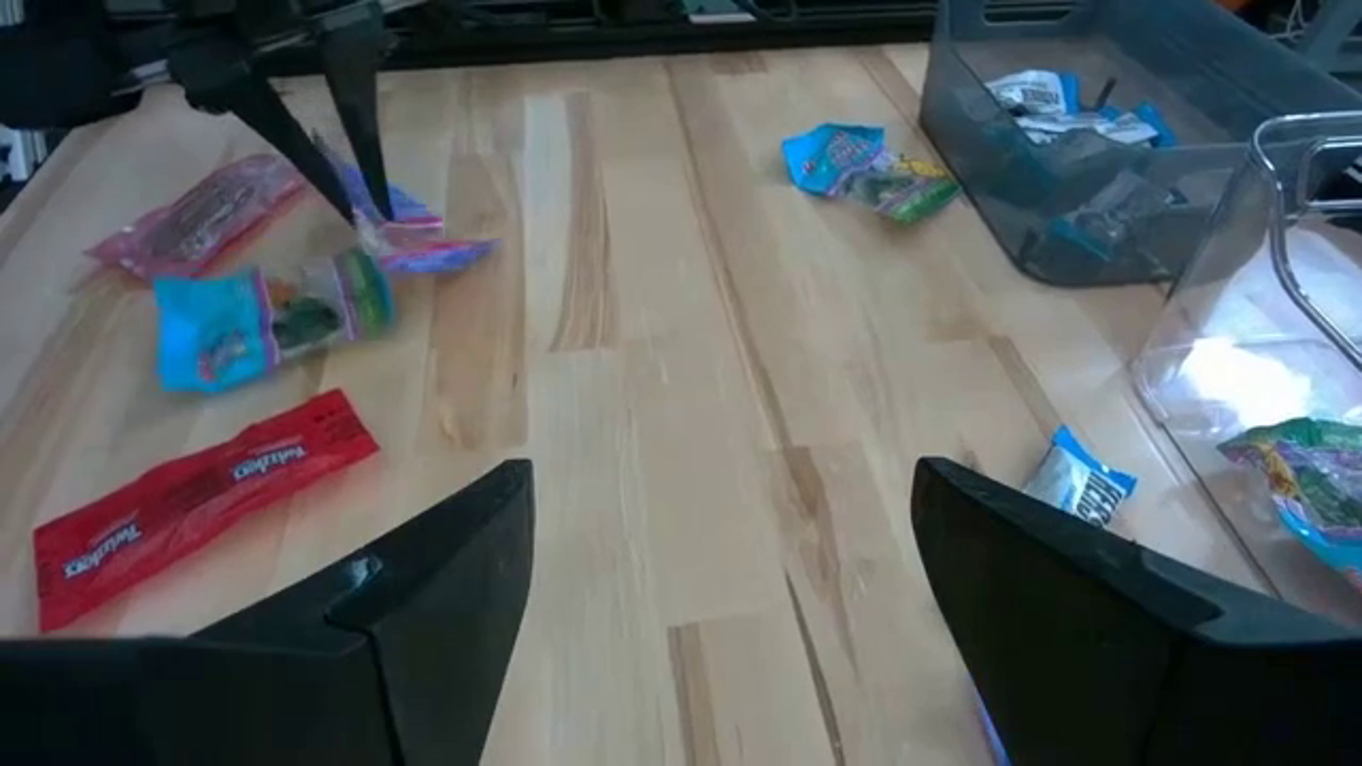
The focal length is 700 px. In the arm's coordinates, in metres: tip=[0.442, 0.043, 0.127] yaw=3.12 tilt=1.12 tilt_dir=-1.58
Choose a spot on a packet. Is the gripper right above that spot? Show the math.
Packet: pixel (120, 539)
Spot straight below the gripper: (719, 747)
Error right in the picture ≈ -0.204 m
Error up in the picture ≈ 0.061 m
Picture right, in the arm's axes = (cos(yaw), sin(yaw)) = (cos(3.12), sin(3.12)) = (-1.000, 0.022)
Picture up, in the arm's axes = (-sin(yaw), cos(yaw)) = (-0.022, -1.000)
Move = error right × picture right + error up × picture up = -0.204 × (-1.000, 0.022) + 0.061 × (-0.022, -1.000) = (0.203, -0.065) m
Goal = tip + move = (0.442, 0.043) + (0.203, -0.065) = (0.645, -0.022) m
Distance to move = √(0.203² + (-0.065)²) = 0.213 m
Lined up (within 0.02 m)? 0.213 ≥ 0.02, so no
